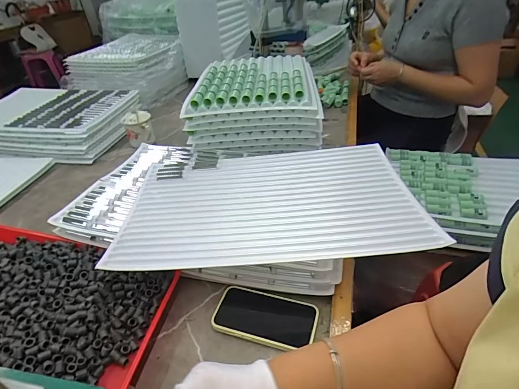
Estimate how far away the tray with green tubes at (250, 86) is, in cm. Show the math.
Opposite edges: (180, 112), (322, 111)
Real span ≈ 37.9 cm
Apparent span = √((322 - 180)² + (112 - 111)²) = 142 px
Focal length ≈ 320 px
Distance = focal length × real span / apparent span = 320 × 37.9 / 142 = 85.4 cm
